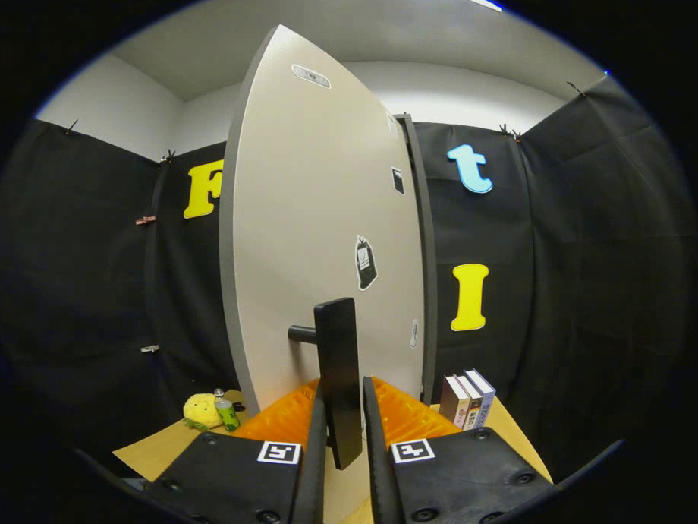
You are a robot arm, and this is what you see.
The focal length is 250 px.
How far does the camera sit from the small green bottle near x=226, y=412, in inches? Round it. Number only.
20
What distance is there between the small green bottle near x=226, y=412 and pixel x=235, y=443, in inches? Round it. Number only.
27
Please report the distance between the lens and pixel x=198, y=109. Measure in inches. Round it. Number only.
42
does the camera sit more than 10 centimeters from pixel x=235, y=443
nope
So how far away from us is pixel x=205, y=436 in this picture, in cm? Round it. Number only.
6
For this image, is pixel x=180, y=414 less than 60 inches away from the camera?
yep
